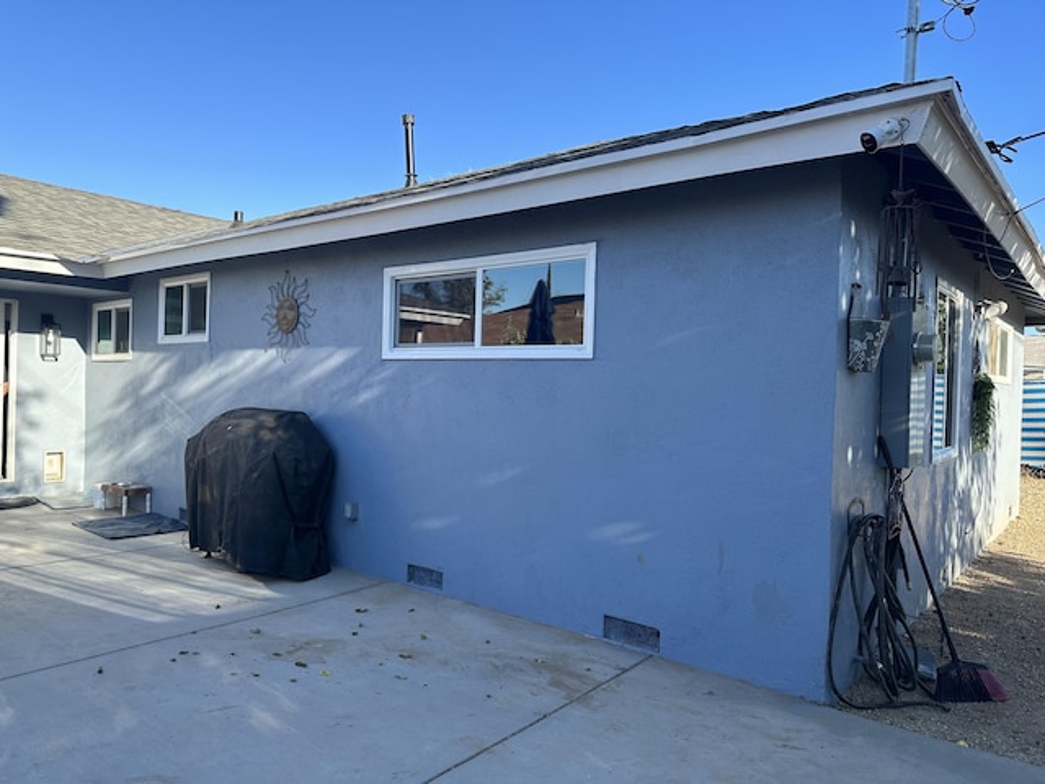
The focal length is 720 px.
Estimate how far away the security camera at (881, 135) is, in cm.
320.9
